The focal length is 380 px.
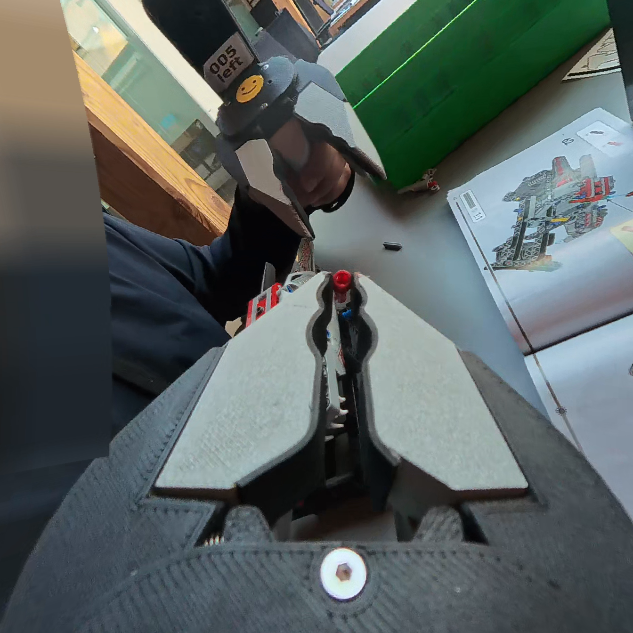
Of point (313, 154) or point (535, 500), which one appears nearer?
point (535, 500)

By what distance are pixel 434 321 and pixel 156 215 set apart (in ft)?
3.263

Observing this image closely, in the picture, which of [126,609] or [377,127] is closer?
[126,609]

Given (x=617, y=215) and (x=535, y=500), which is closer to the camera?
(x=535, y=500)

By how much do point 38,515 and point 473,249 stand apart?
331 mm

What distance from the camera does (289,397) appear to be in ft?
0.270

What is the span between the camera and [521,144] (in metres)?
0.318

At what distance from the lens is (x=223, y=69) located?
289mm

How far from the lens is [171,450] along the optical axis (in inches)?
2.87

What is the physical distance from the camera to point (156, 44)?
425.7 centimetres

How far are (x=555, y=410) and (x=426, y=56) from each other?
31.8cm

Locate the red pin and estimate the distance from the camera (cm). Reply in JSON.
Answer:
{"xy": [342, 282], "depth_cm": 14.4}

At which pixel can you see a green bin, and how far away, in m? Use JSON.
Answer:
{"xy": [476, 57], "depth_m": 0.333}

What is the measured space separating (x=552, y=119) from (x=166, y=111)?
15.473 ft

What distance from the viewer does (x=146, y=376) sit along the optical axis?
34.3 cm

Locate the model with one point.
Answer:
(277, 295)

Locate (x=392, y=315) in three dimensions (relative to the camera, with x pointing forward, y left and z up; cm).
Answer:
(10.8, -2.3, 0.1)

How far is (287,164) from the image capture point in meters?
0.308

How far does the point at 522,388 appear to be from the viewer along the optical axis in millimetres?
191

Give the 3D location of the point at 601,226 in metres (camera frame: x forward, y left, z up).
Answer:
(0.195, -0.156, 0.050)
